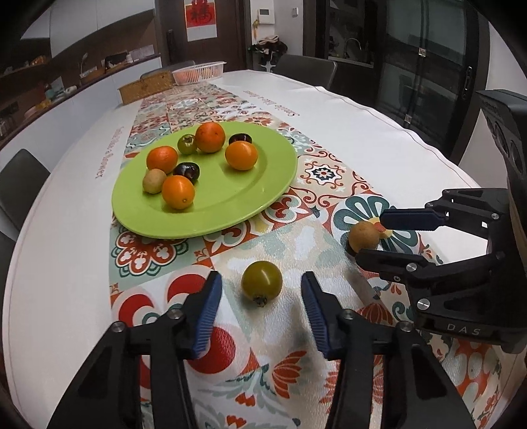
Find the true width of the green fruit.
Approx. 26 millimetres.
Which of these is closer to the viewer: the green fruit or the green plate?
The green fruit.
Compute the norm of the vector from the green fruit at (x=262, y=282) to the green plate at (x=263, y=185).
Approx. 100 millimetres.
